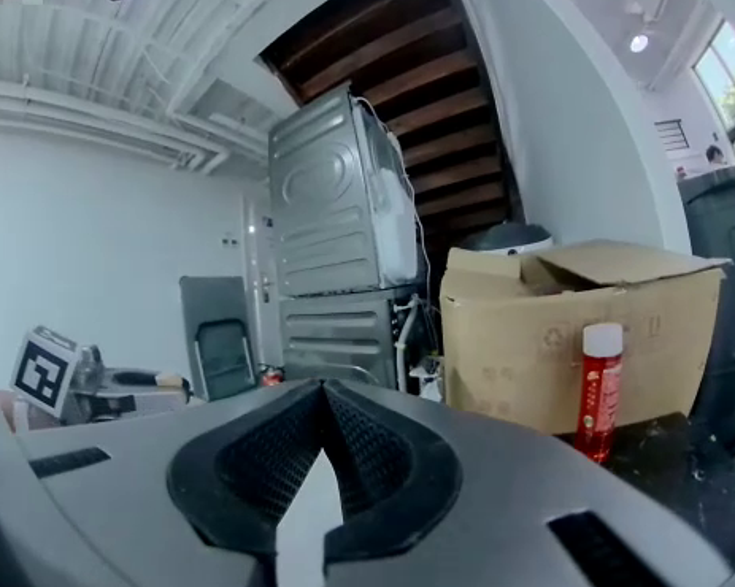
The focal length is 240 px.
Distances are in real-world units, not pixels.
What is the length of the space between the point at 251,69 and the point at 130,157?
1.364 meters

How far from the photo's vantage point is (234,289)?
2051 mm

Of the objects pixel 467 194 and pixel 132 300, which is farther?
pixel 467 194

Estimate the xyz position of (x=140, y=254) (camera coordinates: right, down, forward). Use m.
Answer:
(-1.794, -0.251, 1.395)

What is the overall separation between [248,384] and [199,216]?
168.3cm

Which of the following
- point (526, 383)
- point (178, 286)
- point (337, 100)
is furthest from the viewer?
point (178, 286)

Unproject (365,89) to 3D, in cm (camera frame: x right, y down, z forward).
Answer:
(3.1, -141.2, 132.2)

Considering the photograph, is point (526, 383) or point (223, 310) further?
point (223, 310)

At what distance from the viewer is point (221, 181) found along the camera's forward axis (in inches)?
81.19

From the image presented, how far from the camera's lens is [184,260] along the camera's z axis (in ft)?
5.686

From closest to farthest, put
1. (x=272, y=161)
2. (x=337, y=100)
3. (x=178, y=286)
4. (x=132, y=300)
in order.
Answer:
(x=337, y=100) → (x=272, y=161) → (x=132, y=300) → (x=178, y=286)

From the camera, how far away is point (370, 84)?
1284 millimetres

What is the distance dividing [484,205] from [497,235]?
102.9 centimetres

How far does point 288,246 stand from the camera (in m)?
0.945

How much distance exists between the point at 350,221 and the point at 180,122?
181.2 cm

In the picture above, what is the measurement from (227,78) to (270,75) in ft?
0.967

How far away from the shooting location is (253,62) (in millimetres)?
966

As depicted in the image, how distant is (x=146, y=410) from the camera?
0.184 m

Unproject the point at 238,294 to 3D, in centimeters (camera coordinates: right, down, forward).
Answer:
(-121.7, 3.4, 209.0)

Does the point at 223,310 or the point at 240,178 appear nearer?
the point at 223,310

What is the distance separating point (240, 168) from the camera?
2.169 metres

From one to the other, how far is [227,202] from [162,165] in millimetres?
758

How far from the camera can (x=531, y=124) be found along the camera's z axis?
1.100 m
